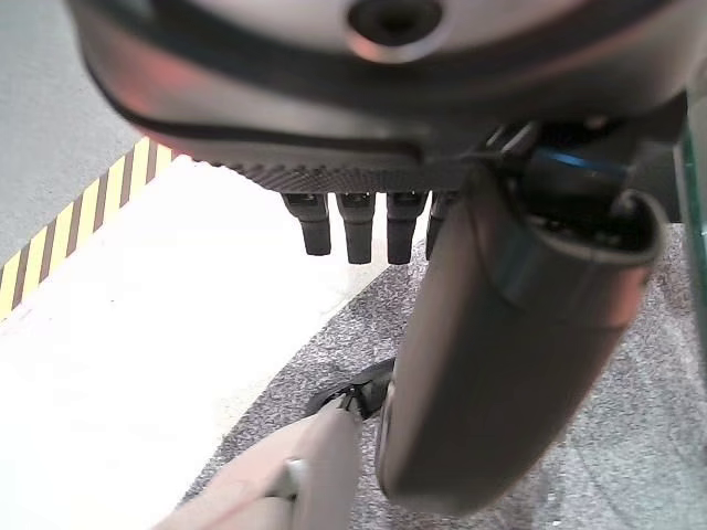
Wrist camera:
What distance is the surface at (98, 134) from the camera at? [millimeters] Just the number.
629
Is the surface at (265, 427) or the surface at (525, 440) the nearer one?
surface at (525, 440)
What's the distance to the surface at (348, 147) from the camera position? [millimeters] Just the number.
61
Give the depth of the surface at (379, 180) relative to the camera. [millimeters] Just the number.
78
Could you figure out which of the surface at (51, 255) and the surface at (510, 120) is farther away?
surface at (51, 255)
